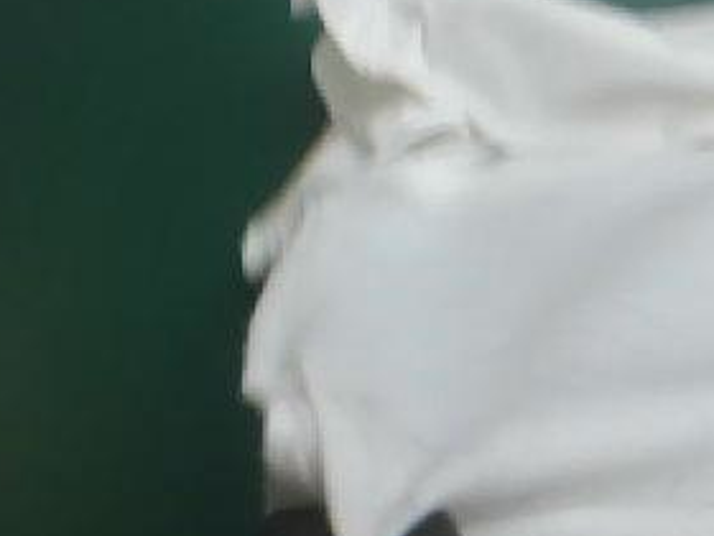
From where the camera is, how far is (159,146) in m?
0.579

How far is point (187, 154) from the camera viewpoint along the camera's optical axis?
22.65 inches

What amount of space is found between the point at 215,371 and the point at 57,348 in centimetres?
7.1

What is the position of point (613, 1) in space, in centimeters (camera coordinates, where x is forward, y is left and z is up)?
(58.4, -11.8, 12.3)

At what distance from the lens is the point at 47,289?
21.74 inches

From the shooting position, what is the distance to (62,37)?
2.025ft

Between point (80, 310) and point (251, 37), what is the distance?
157 mm

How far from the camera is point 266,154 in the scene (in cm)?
57.0

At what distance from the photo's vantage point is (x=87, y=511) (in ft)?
1.644

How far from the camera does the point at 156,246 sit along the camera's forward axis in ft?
1.819

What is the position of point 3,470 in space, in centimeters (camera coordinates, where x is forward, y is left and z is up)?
(51.4, 14.3, -8.3)

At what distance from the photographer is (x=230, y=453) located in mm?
505

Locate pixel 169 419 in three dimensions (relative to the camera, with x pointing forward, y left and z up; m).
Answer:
(0.515, 0.077, -0.062)

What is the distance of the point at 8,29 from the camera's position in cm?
62.5
